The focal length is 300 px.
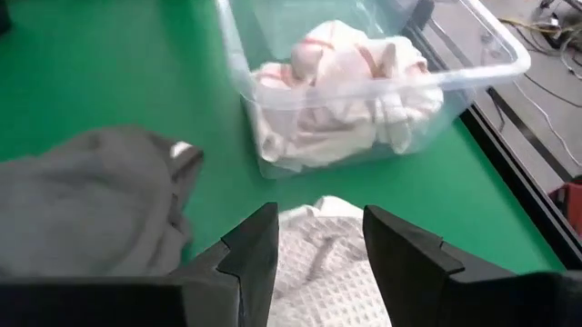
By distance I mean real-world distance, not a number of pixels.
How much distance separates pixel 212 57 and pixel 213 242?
0.269 m

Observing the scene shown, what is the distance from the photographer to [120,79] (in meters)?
0.376

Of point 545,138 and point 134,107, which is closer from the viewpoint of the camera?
point 134,107

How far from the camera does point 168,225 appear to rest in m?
0.262

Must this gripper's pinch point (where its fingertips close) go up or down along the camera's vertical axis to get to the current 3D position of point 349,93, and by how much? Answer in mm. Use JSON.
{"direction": "up", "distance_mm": 71}

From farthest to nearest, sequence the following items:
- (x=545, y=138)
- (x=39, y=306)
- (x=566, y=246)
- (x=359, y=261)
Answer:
(x=545, y=138)
(x=566, y=246)
(x=359, y=261)
(x=39, y=306)

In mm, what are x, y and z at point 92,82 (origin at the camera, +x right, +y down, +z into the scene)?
(-255, -104, 368)

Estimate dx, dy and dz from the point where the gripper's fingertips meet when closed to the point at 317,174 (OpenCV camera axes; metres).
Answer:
(0.015, -0.007, 0.229)

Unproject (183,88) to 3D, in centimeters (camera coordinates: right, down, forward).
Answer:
(-14.5, -9.8, 38.1)

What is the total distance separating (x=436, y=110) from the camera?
0.922 ft

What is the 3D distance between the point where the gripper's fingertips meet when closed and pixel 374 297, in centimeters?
13.0

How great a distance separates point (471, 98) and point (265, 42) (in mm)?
297

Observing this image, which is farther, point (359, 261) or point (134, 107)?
point (134, 107)

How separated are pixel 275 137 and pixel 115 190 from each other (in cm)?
14.6

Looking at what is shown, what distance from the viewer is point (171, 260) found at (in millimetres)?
242

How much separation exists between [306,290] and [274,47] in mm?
351

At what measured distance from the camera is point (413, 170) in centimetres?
35.9

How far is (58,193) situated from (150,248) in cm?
8.9

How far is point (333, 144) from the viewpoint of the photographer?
0.299 m

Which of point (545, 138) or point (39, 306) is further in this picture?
point (545, 138)

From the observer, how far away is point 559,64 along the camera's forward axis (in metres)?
2.012

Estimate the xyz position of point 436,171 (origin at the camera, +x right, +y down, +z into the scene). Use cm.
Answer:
(17.4, 0.8, 36.3)

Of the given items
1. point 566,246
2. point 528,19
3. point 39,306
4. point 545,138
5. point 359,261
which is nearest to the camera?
point 39,306

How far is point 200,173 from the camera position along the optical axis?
319mm

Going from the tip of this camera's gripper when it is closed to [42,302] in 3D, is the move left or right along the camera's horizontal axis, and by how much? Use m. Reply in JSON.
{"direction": "left", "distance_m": 0.040}

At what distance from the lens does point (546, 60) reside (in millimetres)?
2022
